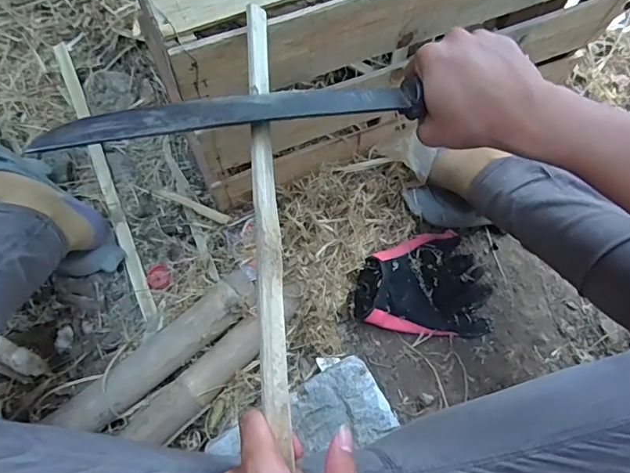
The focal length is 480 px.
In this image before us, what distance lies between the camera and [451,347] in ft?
2.138

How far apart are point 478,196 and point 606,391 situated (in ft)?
0.890

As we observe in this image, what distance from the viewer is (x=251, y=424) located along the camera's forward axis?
0.989ft

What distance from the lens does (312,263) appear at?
636 mm

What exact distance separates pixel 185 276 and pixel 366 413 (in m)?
0.311

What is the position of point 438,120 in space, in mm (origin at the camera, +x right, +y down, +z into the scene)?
(97, -91, 378)

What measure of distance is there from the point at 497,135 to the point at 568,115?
1.90 inches

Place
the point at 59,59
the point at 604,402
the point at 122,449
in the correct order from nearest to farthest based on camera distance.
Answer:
the point at 122,449, the point at 604,402, the point at 59,59

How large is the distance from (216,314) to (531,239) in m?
0.394

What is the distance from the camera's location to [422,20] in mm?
502

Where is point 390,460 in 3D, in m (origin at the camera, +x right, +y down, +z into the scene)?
(0.057, 0.170, 0.370)

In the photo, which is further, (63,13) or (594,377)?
(63,13)

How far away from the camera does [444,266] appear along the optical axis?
658mm

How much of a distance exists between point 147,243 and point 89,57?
0.364 metres

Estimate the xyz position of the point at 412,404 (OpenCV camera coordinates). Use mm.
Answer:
(124, 215, 622)

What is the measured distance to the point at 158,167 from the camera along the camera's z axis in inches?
29.28

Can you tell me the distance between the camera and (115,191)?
722mm

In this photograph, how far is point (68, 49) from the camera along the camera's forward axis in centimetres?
81.0

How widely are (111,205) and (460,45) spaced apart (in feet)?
1.796

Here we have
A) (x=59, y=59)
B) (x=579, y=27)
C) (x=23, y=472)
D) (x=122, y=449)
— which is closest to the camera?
(x=23, y=472)

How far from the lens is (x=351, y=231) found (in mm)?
651

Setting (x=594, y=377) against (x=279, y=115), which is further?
(x=594, y=377)

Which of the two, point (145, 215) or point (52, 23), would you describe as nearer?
point (145, 215)
